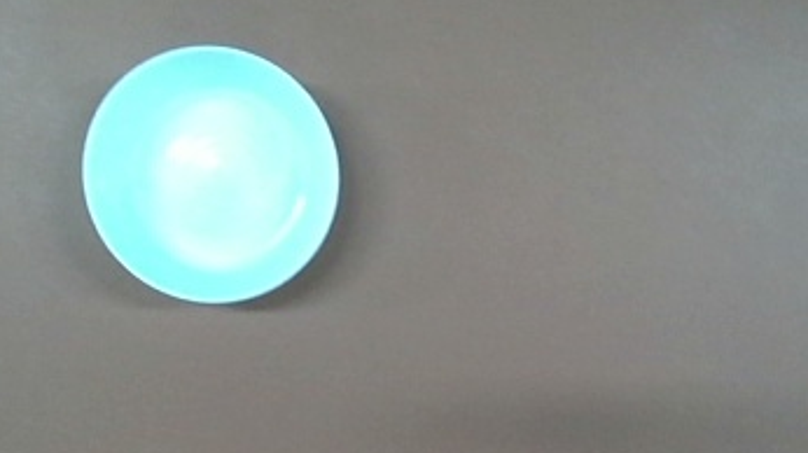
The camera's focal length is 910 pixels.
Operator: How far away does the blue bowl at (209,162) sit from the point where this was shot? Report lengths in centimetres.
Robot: 46.5 centimetres
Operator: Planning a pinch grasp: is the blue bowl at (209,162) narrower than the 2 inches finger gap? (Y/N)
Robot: N
